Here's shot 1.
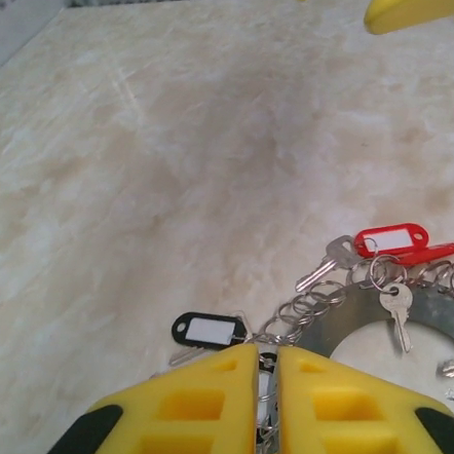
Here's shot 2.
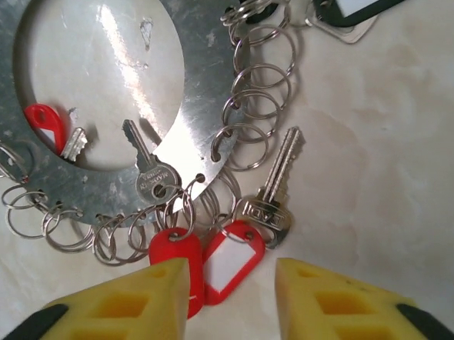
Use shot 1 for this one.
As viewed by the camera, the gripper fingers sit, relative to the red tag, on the left.
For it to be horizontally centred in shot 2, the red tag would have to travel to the right.
